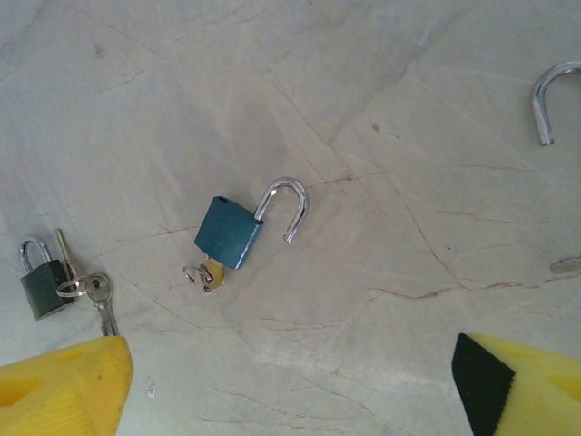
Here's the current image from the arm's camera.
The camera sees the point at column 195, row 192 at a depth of 0.17 meters.
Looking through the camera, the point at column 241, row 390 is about 0.17 meters away.
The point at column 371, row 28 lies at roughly 0.13 meters from the camera.
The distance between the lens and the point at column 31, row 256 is 0.23 meters.
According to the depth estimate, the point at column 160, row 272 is 0.19 meters from the camera.
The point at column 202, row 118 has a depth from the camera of 0.17 meters.
